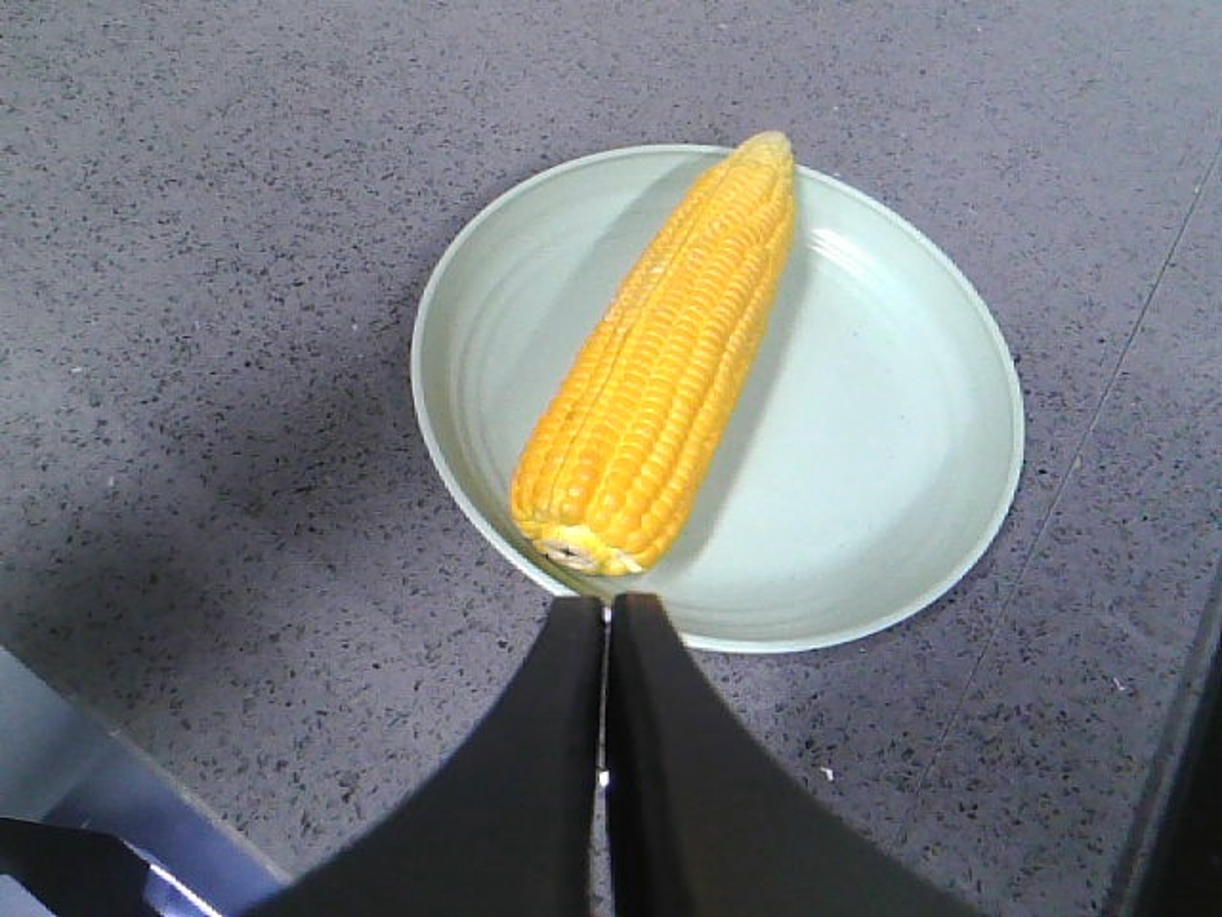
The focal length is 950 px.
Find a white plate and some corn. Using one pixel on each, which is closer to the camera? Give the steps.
White plate: pixel (863, 476), depth ≈ 31.0 cm
Corn: pixel (617, 457), depth ≈ 26.0 cm
Depths: 26.0 < 31.0
Closer: corn
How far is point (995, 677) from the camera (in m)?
0.29
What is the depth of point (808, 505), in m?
0.30
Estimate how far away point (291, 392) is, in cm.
31.1
